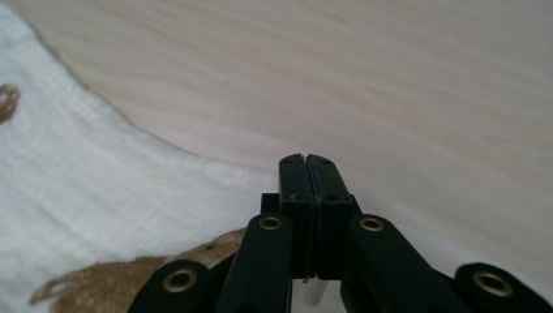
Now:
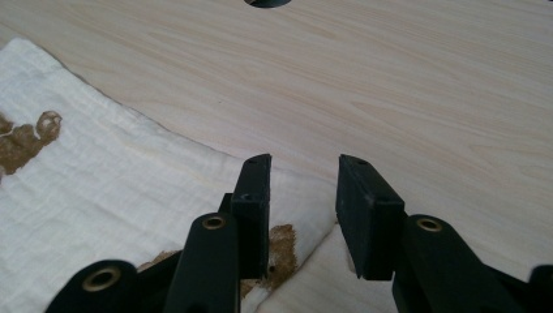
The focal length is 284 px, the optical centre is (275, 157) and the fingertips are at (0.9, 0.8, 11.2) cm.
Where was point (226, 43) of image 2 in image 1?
[233, 23]
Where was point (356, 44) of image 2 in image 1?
[370, 30]
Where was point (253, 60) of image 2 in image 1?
[263, 41]
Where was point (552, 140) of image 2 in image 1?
out of view
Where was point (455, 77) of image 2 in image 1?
[471, 68]
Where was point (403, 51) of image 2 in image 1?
[418, 39]
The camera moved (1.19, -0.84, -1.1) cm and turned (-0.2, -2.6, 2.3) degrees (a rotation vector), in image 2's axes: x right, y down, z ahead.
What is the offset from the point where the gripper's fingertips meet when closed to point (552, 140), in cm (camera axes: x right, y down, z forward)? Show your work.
Match in image 1: out of view, so can't triangulate
Estimated depth ≈ 16.2 cm
Right of the camera = (x - centre x) × depth / focal length = (552 - 275) × 16.2 / 284 = 15.8 cm
Down from the camera = (y - centre y) × depth / focal length = (140 - 157) × 16.2 / 284 = -1.0 cm
From the fingertips = (right, down, depth) - fingertips = (15.8, -1.0, 16.2) - (0.9, 0.8, 11.2) = (14.9, -1.8, 5.0) cm
If I closed now, would that point be between the fingertips? no
